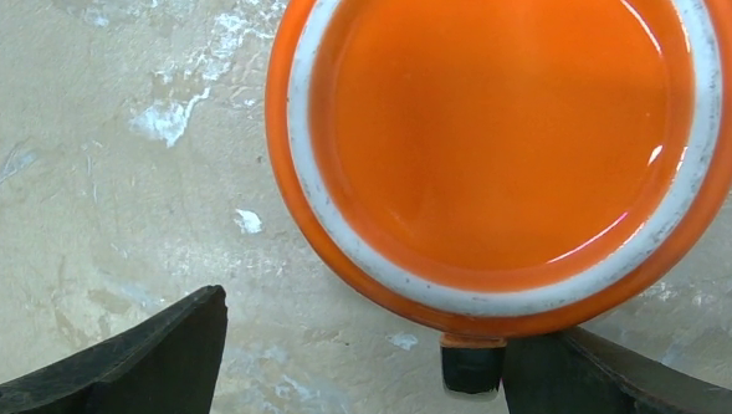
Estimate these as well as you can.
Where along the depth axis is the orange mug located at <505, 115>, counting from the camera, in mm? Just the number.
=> 91
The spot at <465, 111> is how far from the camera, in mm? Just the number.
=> 92
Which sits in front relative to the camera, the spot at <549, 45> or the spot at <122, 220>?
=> spot at <549, 45>
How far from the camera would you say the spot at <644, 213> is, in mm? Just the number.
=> 88
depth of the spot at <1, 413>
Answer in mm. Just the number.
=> 65
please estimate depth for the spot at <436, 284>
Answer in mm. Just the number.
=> 95
